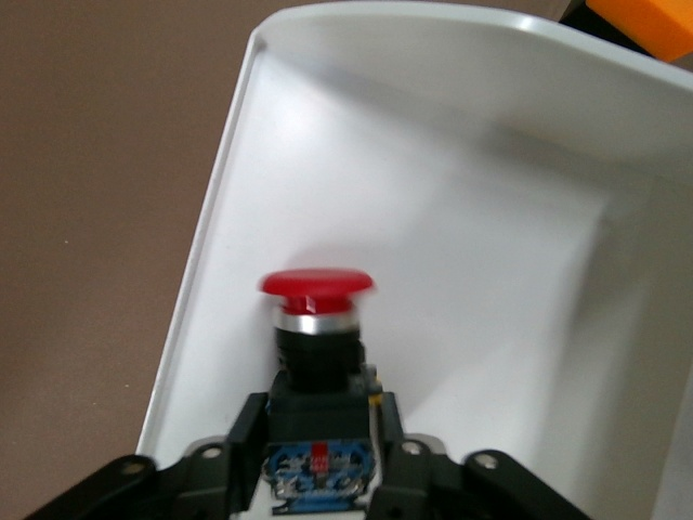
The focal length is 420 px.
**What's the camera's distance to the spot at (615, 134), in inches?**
6

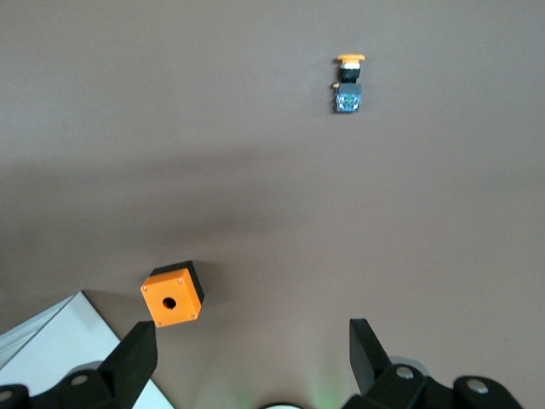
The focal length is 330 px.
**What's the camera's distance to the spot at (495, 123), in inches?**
20

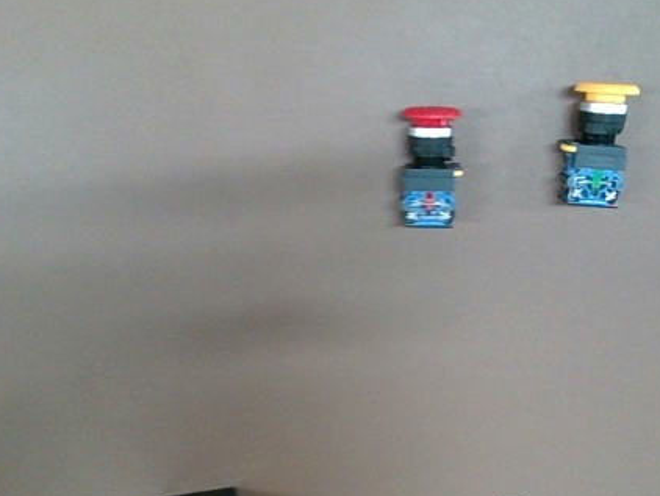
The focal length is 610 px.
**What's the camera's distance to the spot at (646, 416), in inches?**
17

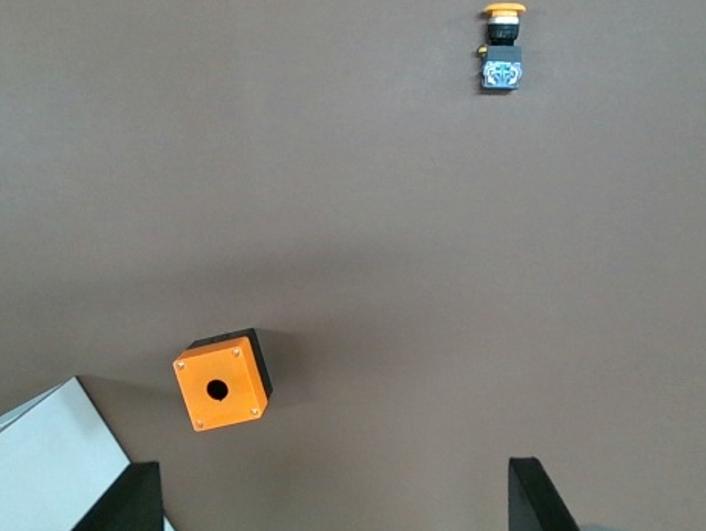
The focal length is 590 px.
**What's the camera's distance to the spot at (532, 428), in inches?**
25

